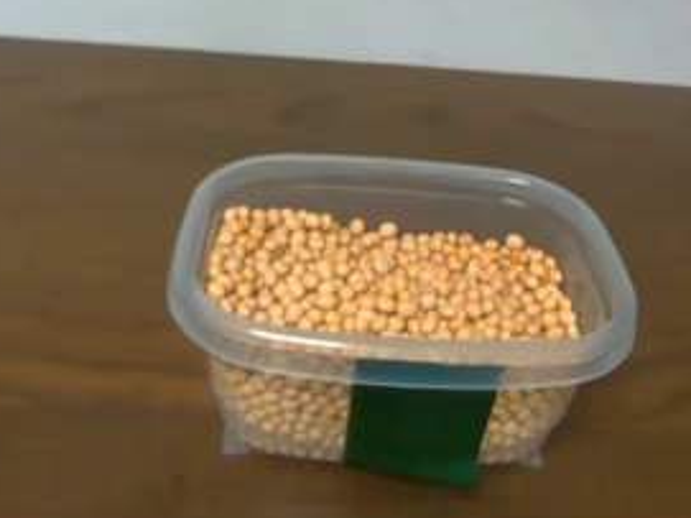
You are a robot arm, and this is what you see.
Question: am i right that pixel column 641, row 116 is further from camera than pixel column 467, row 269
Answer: Yes

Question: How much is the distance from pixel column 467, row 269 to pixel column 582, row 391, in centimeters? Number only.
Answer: 7.8

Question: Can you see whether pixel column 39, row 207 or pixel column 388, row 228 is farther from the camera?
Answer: pixel column 39, row 207

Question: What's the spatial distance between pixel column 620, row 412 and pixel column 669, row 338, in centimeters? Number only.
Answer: 6.2

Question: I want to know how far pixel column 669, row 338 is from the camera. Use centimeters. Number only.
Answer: 38.7

